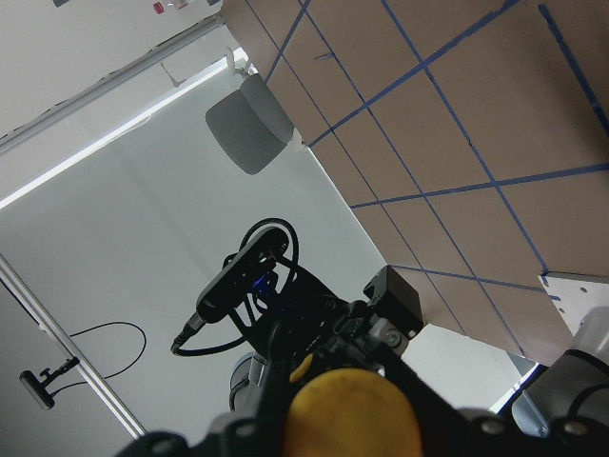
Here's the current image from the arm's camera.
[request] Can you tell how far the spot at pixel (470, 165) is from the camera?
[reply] 79.6 centimetres from the camera.
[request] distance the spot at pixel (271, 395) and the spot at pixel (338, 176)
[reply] About 126.9 centimetres.
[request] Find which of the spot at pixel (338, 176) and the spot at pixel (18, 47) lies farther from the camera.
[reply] The spot at pixel (18, 47) is more distant.
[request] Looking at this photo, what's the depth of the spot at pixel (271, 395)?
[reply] Its depth is about 13.2 centimetres.
